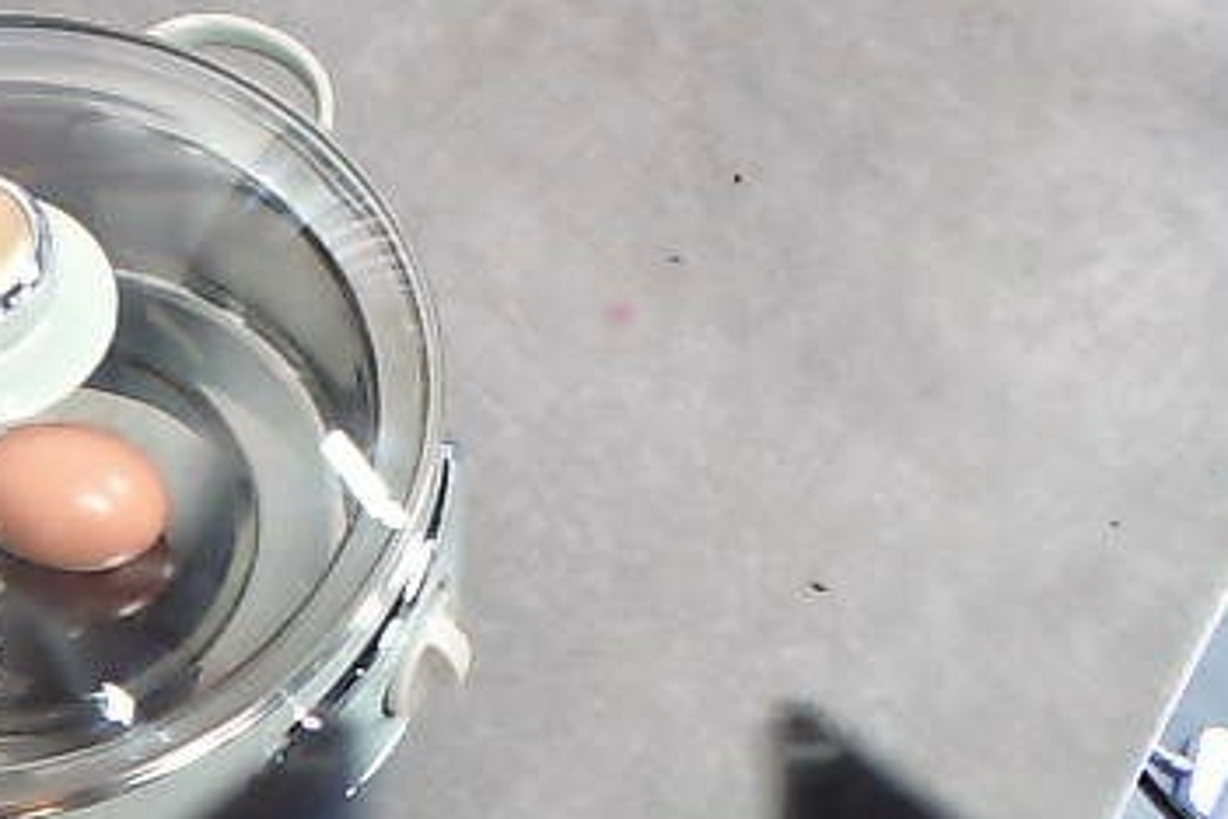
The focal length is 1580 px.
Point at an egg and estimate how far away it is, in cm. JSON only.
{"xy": [68, 498], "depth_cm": 48.4}
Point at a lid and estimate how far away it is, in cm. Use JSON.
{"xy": [29, 218], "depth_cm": 38.0}
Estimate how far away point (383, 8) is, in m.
0.673
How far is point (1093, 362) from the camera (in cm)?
64.3
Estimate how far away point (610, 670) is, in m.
0.551
